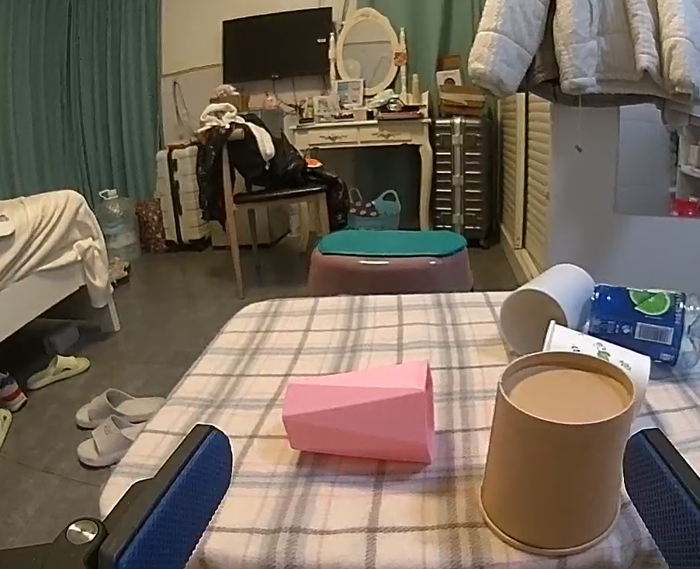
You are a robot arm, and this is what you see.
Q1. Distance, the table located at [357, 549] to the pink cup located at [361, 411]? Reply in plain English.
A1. I'd say 9 centimeters.

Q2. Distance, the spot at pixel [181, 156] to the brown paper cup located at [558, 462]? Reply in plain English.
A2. I'd say 286 centimeters.

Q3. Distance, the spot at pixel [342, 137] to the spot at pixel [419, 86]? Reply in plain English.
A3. I'd say 61 centimeters.

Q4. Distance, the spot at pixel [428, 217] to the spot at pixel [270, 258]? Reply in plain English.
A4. I'd say 90 centimeters.

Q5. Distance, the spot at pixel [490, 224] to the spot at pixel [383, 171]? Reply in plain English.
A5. I'd say 68 centimeters.

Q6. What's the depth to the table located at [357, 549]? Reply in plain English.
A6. I'd estimate 24 centimeters.

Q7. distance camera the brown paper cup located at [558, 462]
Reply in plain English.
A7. 20 centimeters, roughly.

